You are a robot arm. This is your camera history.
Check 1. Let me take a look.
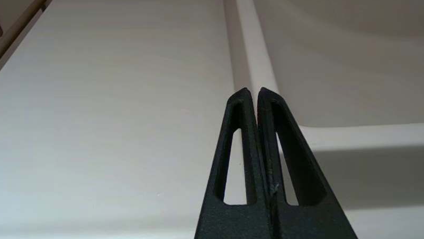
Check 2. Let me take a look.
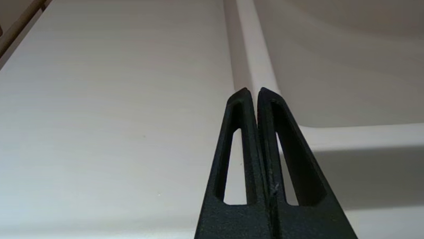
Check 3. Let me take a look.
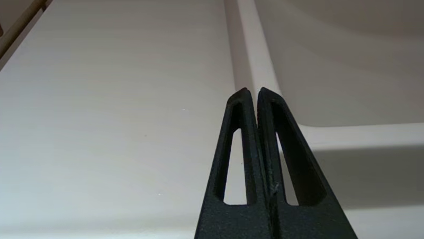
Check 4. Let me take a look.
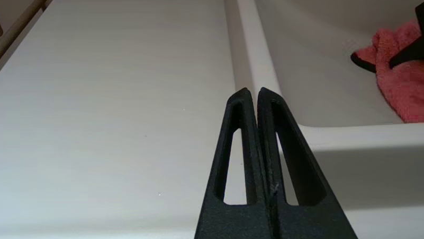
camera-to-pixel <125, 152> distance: 26 cm.
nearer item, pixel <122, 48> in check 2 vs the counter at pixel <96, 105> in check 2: The counter at pixel <96, 105> in check 2.
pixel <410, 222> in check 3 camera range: 19 cm.
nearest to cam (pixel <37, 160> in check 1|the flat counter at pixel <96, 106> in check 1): Pixel <37, 160> in check 1.
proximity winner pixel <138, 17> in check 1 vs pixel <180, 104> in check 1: Pixel <180, 104> in check 1.
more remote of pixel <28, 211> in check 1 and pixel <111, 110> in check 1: Pixel <111, 110> in check 1.
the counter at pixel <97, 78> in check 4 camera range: 32 cm.
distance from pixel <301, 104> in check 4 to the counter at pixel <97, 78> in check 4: 20 cm.
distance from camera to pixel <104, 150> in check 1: 26 cm.
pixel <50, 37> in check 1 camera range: 38 cm.
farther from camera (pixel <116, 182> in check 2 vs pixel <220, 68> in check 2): Pixel <220, 68> in check 2.
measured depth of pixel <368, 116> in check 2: 34 cm.
